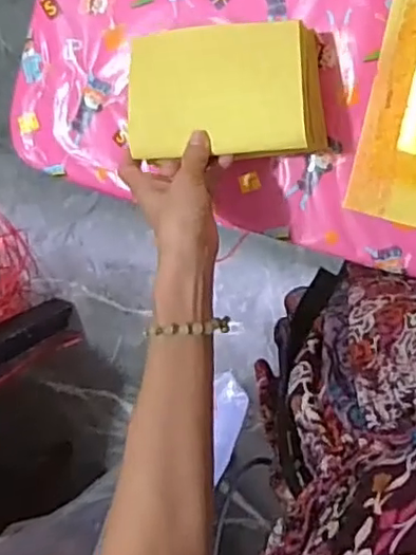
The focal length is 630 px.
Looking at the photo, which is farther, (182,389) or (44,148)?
(44,148)

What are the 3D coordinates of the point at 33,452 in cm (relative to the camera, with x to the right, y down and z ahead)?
(-37.5, 36.4, 157.1)

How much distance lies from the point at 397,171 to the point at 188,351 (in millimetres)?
213

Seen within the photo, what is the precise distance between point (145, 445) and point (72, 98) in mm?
370

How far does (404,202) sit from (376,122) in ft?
0.228

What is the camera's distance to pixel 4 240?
155.3 centimetres

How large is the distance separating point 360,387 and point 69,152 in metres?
0.394

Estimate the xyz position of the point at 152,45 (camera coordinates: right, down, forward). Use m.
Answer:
(-0.050, -0.208, 0.546)

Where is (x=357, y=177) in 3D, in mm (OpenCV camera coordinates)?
(121, -82, 496)

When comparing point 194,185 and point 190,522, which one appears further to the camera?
point 194,185

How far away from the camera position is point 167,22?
62.0 cm

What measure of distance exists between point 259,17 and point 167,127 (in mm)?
155

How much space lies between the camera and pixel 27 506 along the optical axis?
5.100ft

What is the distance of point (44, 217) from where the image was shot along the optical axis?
1.533 m

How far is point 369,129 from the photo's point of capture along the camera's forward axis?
0.493 meters

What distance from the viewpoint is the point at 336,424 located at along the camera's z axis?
18.14 inches

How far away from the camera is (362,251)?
612mm

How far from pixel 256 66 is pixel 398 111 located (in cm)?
13.0

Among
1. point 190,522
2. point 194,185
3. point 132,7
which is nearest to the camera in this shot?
point 190,522

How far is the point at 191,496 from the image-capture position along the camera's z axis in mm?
453

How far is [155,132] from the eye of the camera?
1.841 ft

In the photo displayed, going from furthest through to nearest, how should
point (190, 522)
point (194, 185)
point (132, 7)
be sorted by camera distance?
point (132, 7) → point (194, 185) → point (190, 522)

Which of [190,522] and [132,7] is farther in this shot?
[132,7]
